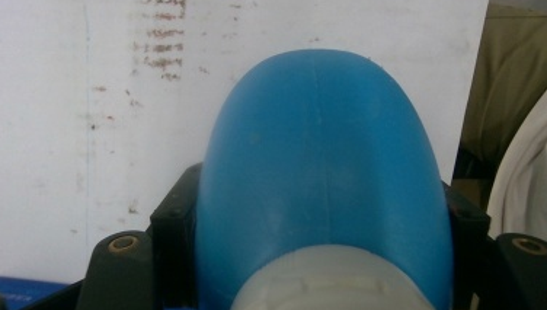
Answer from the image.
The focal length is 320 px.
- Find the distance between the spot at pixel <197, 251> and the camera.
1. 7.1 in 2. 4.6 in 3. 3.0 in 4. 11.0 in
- 3. 3.0 in
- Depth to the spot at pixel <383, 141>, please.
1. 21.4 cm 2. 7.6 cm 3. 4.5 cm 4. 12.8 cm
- 2. 7.6 cm
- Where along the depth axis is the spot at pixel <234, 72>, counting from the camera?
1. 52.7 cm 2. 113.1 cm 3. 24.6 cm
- 3. 24.6 cm
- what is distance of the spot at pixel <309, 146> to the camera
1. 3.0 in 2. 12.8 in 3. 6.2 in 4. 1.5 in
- 1. 3.0 in
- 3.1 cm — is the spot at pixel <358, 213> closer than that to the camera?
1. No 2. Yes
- 1. No
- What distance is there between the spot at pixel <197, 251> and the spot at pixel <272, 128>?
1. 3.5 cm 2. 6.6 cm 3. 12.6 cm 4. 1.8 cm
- 1. 3.5 cm
